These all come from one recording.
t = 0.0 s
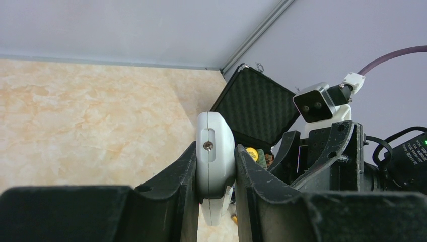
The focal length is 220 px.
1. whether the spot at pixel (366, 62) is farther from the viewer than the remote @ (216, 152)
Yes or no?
yes
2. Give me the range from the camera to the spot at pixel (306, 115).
~27.7 centimetres
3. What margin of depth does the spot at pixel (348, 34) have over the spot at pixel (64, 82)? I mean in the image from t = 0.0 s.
~18.4 centimetres
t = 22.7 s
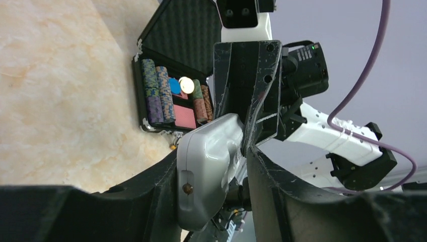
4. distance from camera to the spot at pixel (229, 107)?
~23.6 centimetres
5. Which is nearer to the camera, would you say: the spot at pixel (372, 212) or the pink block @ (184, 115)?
the spot at pixel (372, 212)
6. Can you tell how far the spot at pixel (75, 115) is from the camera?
~40.9 centimetres
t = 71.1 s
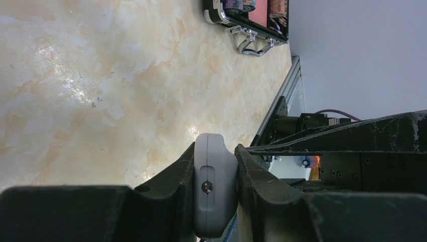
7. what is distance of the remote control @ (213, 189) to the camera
~9.6 centimetres
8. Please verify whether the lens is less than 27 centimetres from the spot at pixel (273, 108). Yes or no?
no
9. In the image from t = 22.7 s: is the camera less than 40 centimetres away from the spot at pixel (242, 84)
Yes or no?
yes
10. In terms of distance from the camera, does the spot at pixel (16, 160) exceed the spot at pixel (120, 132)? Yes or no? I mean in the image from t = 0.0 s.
no
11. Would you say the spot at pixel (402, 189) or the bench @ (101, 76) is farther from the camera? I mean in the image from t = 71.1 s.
the bench @ (101, 76)
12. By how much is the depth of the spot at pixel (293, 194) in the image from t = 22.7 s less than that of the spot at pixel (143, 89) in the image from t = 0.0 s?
55.8 centimetres
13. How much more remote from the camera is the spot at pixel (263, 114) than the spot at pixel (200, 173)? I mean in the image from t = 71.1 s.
~42.0 centimetres
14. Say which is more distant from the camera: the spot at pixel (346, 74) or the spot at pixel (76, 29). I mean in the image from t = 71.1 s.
the spot at pixel (346, 74)
